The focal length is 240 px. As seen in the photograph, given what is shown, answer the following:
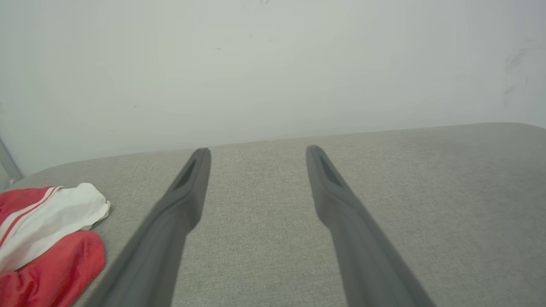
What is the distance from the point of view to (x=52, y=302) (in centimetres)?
19.1

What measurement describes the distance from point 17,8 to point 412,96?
921 millimetres

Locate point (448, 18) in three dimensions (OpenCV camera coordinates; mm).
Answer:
(427, -328, 555)

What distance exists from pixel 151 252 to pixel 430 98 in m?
0.781

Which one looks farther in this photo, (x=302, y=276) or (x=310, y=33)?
(x=310, y=33)

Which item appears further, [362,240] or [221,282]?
[221,282]

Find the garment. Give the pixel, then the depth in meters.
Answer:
[25,243], 0.220 meters

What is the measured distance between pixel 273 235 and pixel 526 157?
446 millimetres

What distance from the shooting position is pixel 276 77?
56.4 cm

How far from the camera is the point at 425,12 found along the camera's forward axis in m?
0.539

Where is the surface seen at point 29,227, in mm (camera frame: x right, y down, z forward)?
(-246, 75, 232)

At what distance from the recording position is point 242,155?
1.351 feet

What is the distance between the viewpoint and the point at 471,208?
0.288 meters

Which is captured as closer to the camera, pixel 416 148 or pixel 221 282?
pixel 221 282

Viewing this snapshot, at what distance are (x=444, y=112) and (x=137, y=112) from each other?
2.731 feet

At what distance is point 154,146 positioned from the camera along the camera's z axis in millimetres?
609

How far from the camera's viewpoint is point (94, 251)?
0.237 m

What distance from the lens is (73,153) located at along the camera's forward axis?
1.926 ft
